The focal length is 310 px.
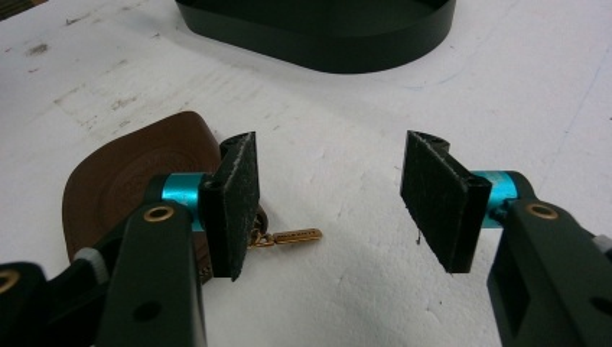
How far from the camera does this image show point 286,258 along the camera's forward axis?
0.496ft

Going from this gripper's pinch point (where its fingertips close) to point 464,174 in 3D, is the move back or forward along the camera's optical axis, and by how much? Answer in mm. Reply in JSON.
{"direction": "back", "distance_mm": 33}

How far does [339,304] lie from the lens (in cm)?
13.4

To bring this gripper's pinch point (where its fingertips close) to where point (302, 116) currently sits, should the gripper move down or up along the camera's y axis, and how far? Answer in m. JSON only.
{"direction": "up", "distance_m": 0.045}

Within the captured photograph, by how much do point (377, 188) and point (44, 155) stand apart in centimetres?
24.9

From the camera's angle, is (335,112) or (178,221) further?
(335,112)

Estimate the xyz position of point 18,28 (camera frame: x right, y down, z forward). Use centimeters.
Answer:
(-39.3, -19.8, 42.8)

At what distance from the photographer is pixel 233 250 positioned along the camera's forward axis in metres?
0.082

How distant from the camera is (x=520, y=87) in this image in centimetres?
19.6

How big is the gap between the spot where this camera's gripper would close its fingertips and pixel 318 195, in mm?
59

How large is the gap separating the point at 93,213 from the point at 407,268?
15.3 centimetres

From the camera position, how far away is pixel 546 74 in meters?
0.200

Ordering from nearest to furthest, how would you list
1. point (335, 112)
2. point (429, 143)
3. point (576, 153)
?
point (429, 143), point (576, 153), point (335, 112)

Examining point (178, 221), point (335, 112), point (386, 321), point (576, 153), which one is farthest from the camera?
point (335, 112)

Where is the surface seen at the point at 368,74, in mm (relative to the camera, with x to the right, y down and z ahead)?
(47, -73, 231)

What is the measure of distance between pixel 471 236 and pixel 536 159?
117mm

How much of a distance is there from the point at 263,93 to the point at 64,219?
5.80 inches

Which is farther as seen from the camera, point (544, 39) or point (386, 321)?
point (544, 39)

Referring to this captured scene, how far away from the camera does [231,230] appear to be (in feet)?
0.266

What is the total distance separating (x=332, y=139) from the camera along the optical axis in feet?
0.642

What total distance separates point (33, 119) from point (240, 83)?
18.8cm

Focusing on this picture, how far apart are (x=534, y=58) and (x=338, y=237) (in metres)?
0.186

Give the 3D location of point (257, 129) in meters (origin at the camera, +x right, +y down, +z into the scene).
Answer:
(-0.033, -0.030, 0.213)

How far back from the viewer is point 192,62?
28.7 centimetres

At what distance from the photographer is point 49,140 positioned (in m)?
0.248

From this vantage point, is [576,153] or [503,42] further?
[503,42]

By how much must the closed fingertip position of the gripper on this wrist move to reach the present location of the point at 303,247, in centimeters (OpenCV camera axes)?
(-1.0, 3.0, 4.1)
